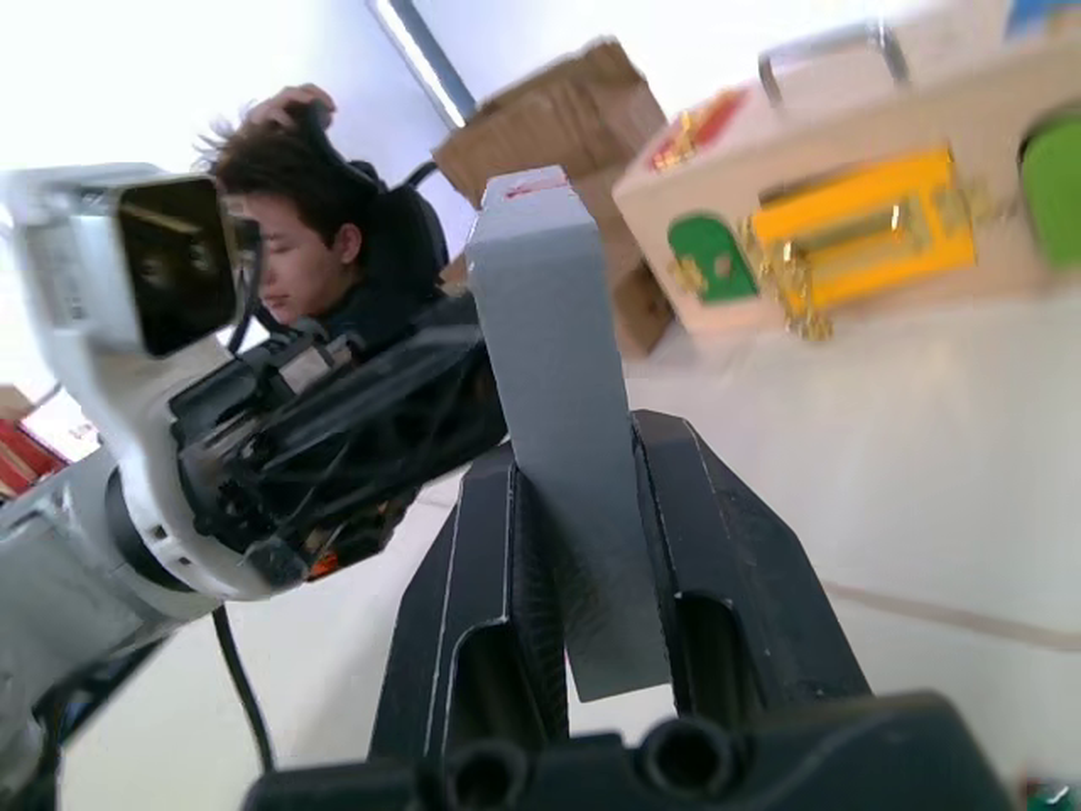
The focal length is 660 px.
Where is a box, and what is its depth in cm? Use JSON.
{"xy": [583, 117], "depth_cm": 60.6}
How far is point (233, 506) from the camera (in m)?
0.164
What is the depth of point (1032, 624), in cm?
25.1
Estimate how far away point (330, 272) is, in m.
0.896
